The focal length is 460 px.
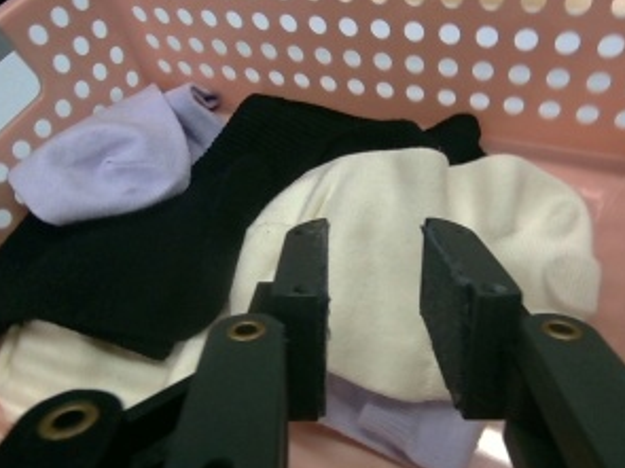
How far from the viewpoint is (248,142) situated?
0.750 ft

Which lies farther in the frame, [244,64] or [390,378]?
[244,64]

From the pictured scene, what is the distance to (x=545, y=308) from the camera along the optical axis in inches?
5.48

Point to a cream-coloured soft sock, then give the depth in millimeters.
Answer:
[515, 236], 149 millimeters

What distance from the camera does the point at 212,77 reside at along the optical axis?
262mm

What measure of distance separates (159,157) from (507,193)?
0.501 feet

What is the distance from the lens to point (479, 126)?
211 millimetres

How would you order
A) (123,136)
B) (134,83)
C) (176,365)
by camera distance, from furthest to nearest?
(134,83)
(123,136)
(176,365)

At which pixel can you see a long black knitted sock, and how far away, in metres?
[155,244], 0.199 metres

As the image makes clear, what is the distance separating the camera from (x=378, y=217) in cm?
15.7

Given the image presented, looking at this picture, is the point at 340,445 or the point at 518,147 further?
the point at 518,147

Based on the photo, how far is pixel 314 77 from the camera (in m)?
0.231

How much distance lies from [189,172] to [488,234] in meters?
0.139

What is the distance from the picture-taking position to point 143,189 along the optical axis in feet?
0.696

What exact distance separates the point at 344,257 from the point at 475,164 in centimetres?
5.9

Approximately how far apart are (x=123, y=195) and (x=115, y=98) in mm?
83

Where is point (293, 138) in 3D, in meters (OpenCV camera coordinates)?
(-0.009, -0.046, 0.225)

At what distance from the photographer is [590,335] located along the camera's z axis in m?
0.066

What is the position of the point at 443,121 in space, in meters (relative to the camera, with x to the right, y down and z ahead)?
(0.062, -0.053, 0.213)

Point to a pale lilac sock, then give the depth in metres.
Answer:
(106, 159), 0.220 metres
